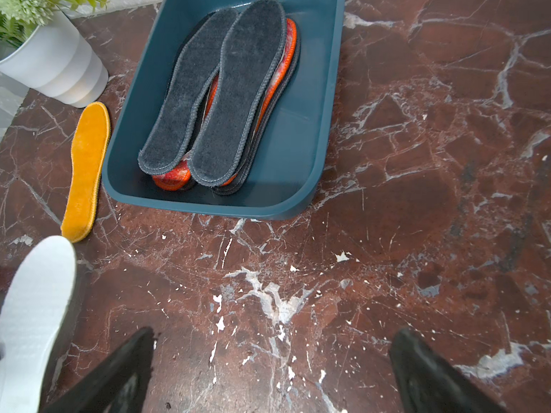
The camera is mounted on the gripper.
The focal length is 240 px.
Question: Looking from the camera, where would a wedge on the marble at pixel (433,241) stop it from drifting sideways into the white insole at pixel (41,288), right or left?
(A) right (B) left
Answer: B

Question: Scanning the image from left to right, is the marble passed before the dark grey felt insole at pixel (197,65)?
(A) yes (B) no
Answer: B

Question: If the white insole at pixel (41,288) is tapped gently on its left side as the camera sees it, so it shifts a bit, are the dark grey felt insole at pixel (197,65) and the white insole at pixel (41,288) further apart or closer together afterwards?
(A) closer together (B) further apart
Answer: A

